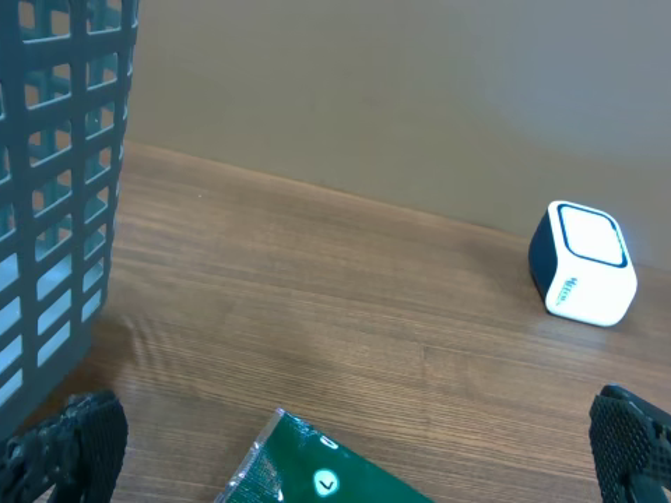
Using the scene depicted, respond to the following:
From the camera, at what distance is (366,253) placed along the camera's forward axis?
50.0 centimetres

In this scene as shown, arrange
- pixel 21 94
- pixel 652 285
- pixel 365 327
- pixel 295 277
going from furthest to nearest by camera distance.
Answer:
pixel 652 285, pixel 295 277, pixel 365 327, pixel 21 94

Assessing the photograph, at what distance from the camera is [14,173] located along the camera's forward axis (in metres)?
0.169

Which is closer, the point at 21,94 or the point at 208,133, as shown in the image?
the point at 21,94

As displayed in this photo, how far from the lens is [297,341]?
14.24 inches

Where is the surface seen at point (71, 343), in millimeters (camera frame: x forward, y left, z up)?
(274, 155, -54)

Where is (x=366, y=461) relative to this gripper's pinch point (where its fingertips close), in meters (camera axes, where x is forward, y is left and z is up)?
(0.167, -0.014, -0.089)

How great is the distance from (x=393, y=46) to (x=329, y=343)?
365mm

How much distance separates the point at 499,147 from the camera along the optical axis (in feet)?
1.886

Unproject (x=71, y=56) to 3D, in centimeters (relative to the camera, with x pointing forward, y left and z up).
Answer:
(18.2, 10.3, 7.6)

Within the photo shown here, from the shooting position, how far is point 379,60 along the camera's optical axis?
21.34 inches

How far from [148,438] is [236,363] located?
0.253ft

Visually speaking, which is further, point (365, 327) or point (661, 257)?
point (661, 257)

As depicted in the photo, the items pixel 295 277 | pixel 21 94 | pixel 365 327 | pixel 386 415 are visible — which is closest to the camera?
pixel 21 94

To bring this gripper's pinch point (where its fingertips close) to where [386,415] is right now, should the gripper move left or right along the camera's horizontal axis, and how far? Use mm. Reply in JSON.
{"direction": "right", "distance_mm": 31}

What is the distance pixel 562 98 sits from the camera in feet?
1.762

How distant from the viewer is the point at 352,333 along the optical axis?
383 millimetres

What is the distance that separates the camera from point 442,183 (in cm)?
60.9

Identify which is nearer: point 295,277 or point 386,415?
point 386,415

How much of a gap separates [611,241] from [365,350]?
317mm

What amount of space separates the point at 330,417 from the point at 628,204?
20.55 inches

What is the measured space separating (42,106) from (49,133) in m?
0.029

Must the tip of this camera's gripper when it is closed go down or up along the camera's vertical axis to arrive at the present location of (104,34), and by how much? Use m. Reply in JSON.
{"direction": "up", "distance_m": 0.127}

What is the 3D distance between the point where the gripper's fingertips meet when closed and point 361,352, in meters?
0.274

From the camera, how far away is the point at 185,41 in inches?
22.00

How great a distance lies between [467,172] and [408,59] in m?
0.164

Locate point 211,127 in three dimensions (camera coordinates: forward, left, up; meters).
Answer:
(0.609, 0.162, 0.163)
